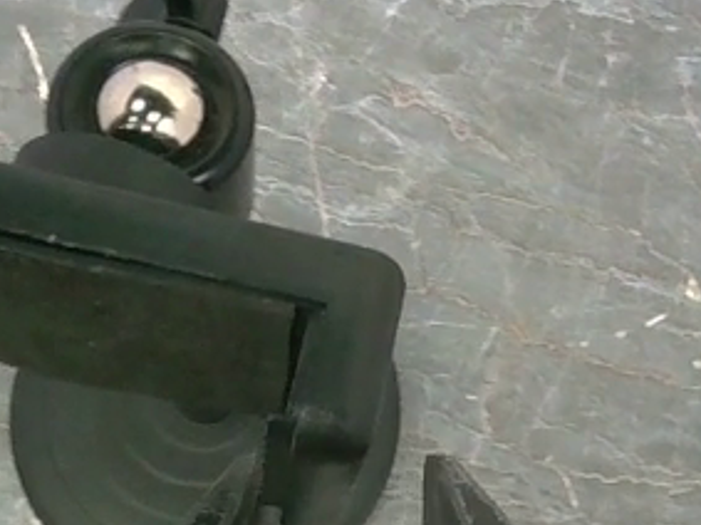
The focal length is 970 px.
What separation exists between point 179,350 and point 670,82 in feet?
0.83

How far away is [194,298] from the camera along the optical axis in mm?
139

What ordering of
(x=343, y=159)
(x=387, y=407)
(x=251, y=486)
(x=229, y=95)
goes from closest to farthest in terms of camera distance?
1. (x=251, y=486)
2. (x=229, y=95)
3. (x=387, y=407)
4. (x=343, y=159)

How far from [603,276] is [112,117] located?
0.609 ft

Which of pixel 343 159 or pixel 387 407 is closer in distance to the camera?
pixel 387 407

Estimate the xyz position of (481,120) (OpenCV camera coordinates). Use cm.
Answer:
(4.5, -4.8, 33.5)

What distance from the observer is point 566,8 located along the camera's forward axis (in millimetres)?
356

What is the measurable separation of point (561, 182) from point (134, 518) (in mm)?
175

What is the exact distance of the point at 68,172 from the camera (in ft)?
0.52

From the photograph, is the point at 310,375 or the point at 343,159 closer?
the point at 310,375

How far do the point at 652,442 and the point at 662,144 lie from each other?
10.5cm

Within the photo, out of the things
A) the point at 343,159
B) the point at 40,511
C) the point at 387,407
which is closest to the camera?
the point at 40,511

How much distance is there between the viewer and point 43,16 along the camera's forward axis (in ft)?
1.11

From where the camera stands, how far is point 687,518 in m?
0.29

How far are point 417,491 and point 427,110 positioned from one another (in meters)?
0.13

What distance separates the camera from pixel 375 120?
13.07 inches

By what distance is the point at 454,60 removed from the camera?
0.34m

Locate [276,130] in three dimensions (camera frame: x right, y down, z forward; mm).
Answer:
(-25, -44, 328)

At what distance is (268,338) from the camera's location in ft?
0.47

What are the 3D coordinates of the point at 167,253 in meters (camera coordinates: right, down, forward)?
(-0.026, -0.001, 0.138)

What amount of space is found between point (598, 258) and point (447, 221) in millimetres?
51

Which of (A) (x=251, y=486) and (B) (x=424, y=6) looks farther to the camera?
(B) (x=424, y=6)

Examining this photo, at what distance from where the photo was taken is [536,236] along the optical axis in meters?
0.32
